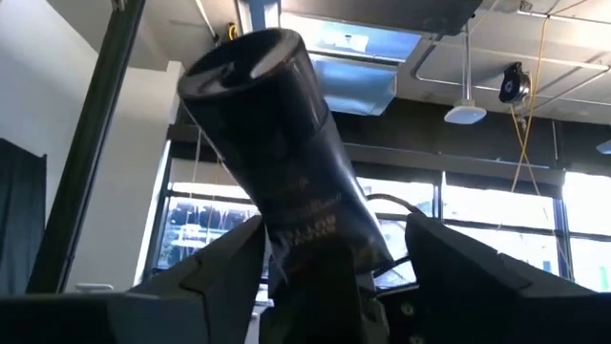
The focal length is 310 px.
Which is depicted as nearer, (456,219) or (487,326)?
(487,326)

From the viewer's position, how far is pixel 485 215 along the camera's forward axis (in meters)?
3.65

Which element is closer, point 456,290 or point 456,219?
point 456,290

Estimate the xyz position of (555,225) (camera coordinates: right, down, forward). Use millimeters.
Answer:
(2903, 638, 3628)

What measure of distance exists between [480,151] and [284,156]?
13.913 ft

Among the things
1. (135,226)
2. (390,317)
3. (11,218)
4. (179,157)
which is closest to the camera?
(390,317)

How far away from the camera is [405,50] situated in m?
2.60

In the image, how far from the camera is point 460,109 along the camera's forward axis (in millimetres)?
2509

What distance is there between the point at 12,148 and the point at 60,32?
1.26m

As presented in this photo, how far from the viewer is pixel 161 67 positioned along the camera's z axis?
3558mm

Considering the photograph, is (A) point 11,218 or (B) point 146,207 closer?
(A) point 11,218

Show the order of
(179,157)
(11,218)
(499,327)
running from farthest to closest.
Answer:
(179,157)
(11,218)
(499,327)

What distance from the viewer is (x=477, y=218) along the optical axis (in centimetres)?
364.9

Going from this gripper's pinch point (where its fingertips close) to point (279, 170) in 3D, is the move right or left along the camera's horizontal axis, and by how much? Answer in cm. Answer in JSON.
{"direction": "left", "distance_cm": 2.0}

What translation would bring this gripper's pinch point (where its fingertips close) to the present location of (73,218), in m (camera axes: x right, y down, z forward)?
(-0.371, 0.052, 0.349)

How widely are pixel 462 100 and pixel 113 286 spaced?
3630mm

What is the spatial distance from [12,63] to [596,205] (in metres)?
5.95

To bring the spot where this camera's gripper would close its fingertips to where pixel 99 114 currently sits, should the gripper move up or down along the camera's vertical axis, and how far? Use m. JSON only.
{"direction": "up", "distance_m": 0.112}

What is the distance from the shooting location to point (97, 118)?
49.3 cm

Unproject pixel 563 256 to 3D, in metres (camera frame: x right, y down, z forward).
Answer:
(2.936, 0.991, 3.544)

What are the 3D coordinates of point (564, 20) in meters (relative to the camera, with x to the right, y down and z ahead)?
(2.026, -1.210, 2.439)

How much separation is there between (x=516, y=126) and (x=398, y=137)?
4.999 feet

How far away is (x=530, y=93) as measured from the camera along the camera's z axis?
10.764 feet

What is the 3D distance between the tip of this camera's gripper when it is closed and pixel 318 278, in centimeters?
2.4

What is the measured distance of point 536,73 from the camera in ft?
10.15

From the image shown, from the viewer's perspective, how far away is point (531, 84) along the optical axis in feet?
10.65

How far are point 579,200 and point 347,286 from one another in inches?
188.49
